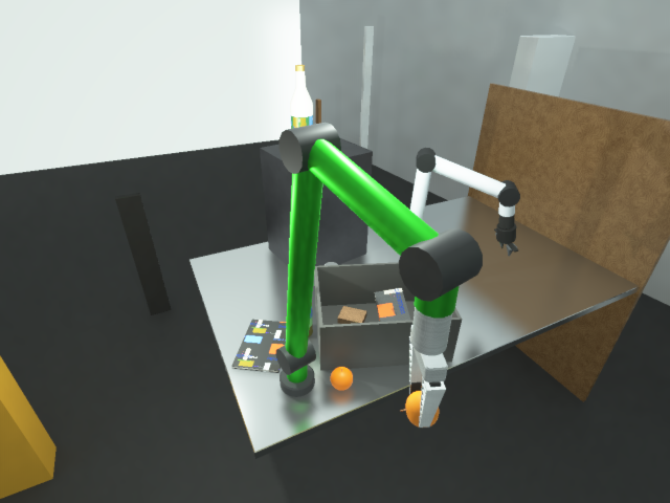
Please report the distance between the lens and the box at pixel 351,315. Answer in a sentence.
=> The box at pixel 351,315 is at a depth of 134 cm.
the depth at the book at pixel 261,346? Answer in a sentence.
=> The book at pixel 261,346 appears at a camera distance of 124 cm.
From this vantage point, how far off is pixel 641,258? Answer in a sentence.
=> The distance from the camera to pixel 641,258 is 151 cm.
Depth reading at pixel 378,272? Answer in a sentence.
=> From where the picture was taken, pixel 378,272 is about 137 cm away.
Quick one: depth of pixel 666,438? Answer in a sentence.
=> The estimated depth of pixel 666,438 from the camera is 174 cm.
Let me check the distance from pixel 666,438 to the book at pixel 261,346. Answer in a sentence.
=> As the crow flies, pixel 666,438 to the book at pixel 261,346 is 182 cm.
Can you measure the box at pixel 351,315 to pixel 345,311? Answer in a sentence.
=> As the crow flies, the box at pixel 351,315 to pixel 345,311 is 3 cm.
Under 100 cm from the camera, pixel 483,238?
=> no
